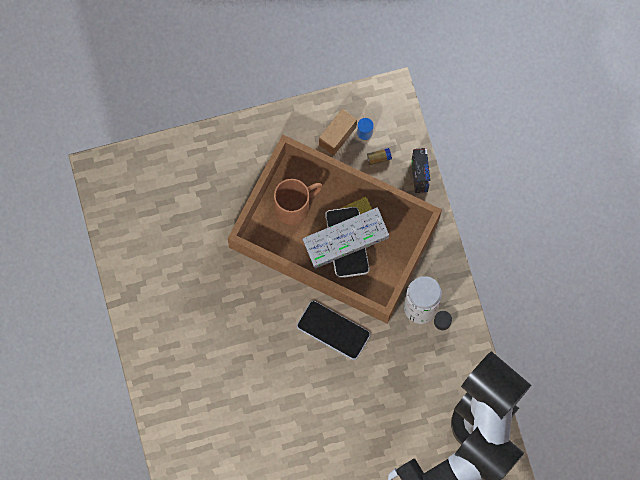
- How far is the box at (337, 132) from me, looking through this camera?
1: 0.74 metres
2: 4.08 metres
3: 1.31 metres
4: 2.31 metres
- 2
- Distance of the cylinder at (365, 128) from the lens?
1: 7.22 metres
2: 12.76 metres
3: 4.09 metres
- 3
- In this picture, how far from the camera is the mug at (293, 200)?
1: 7.89 metres
2: 29.40 metres
3: 4.09 metres
4: 15.23 metres
- 3
- What is the distance between the camera and the phone at (333, 330)?
1: 2.43 metres
2: 4.01 metres
3: 6.61 metres
- 2
- Please estimate how far the box at (337, 132) lies from the phone at (333, 330).
1: 0.43 metres
2: 0.70 metres
- 1
- From this vantage point, how far off is point (156, 182)?
1: 2.03 metres
2: 4.10 metres
- 2
- depth of point (368, 161)
1: 2.01 metres
2: 5.87 metres
3: 4.11 metres
4: 2.87 metres
- 3
- Give the depth of point (403, 138) relative to the camera.
1: 7.38 metres
2: 2.32 metres
3: 1.30 metres
4: 4.13 metres
- 4
